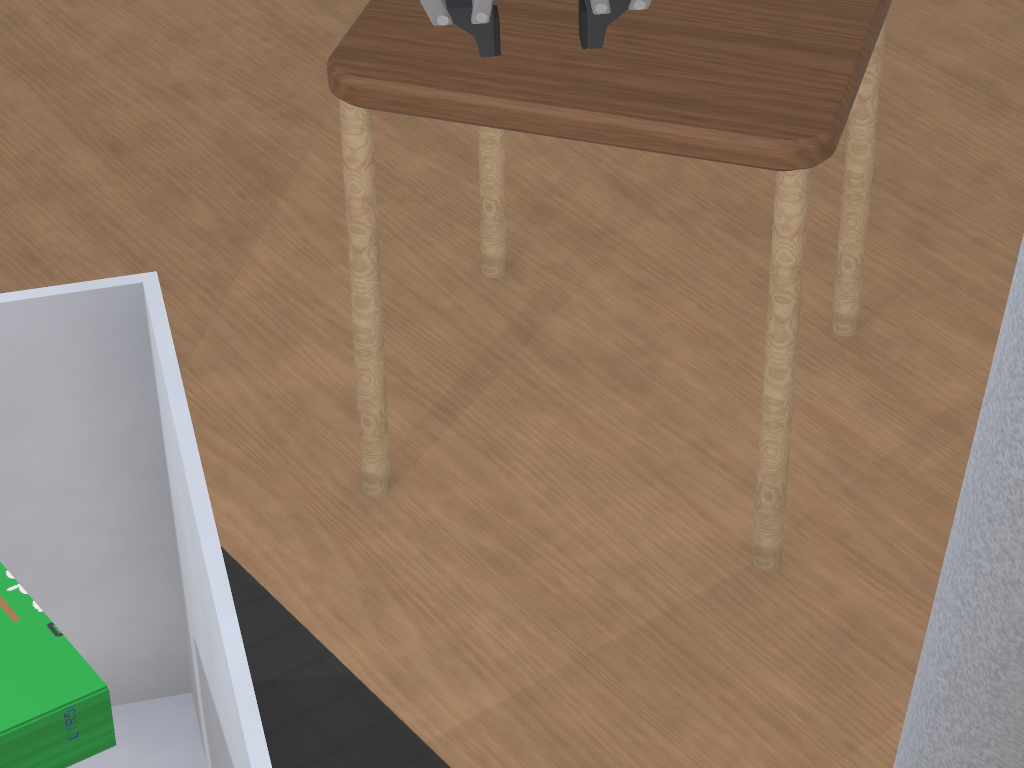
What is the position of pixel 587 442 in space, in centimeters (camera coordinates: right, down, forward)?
(7.4, 5.7, 244.1)

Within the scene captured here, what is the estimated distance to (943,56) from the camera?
9.952 ft

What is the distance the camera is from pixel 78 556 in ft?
3.365

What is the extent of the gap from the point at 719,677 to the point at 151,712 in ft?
3.797

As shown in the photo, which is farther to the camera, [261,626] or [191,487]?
[261,626]

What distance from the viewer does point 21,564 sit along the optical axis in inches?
40.20

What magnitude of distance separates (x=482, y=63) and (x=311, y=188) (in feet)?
2.383

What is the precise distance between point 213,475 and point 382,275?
0.367 meters

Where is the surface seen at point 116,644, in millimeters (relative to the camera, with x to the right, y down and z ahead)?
(-168, 110, 1059)

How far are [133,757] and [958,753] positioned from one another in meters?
0.730

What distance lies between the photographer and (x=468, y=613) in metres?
2.246

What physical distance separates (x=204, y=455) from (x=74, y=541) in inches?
55.69

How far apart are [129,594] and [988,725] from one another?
0.725m

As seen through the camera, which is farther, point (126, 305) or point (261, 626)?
point (261, 626)

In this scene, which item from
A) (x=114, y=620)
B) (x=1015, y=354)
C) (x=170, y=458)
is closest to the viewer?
(x=1015, y=354)

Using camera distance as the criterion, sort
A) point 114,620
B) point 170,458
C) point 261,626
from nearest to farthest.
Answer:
point 170,458 < point 114,620 < point 261,626

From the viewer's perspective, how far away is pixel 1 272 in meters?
2.683

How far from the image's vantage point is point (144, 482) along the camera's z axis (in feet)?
3.318

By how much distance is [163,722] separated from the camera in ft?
3.514

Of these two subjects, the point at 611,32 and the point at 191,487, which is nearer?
the point at 191,487

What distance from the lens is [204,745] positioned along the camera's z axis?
3.420ft

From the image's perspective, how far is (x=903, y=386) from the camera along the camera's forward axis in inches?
98.74

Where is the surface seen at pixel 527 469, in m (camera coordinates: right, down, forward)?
(0.015, 0.082, 2.408)
